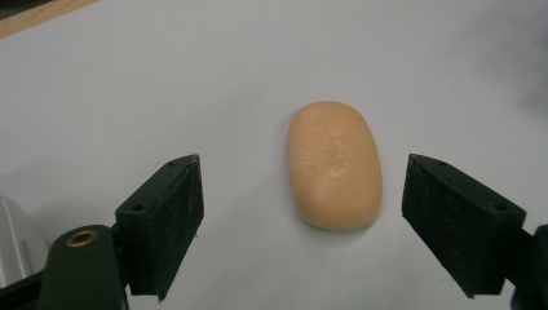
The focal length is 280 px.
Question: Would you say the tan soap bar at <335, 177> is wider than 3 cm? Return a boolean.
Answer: True

